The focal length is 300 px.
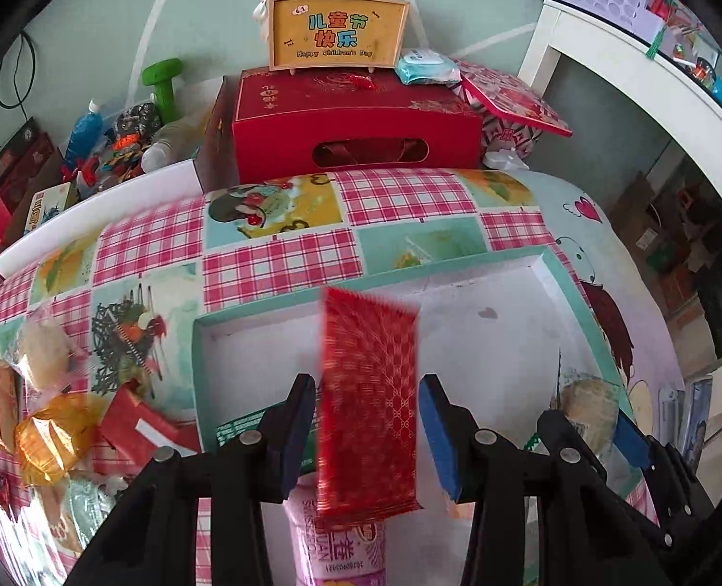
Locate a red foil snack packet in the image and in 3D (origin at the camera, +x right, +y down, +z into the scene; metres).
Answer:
(370, 361), at (0.004, 0.028, 0.117)

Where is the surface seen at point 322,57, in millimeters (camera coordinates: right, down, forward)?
(-59, -358, 339)

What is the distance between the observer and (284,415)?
0.289ft

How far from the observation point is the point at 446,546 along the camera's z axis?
5.08 inches

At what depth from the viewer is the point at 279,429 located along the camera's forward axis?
81mm

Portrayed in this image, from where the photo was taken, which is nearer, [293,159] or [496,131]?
[293,159]

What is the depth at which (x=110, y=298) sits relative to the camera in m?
0.187

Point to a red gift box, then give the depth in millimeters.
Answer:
(356, 130), 317 millimeters

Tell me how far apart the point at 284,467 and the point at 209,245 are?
0.659 feet

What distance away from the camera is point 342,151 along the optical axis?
12.96 inches

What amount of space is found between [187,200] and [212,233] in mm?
62

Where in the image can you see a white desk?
[629, 73]

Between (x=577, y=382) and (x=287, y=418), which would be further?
(x=577, y=382)

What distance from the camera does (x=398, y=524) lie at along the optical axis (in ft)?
0.451

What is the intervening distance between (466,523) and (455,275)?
0.180 metres

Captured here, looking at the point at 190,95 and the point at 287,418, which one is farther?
the point at 190,95

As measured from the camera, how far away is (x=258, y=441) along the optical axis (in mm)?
73

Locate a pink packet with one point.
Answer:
[336, 553]

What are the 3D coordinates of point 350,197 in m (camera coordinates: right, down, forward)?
(-0.009, -0.084, 0.251)

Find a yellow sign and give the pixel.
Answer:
(336, 29)

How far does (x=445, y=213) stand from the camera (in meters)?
0.255

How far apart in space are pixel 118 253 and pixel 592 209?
1.881 feet
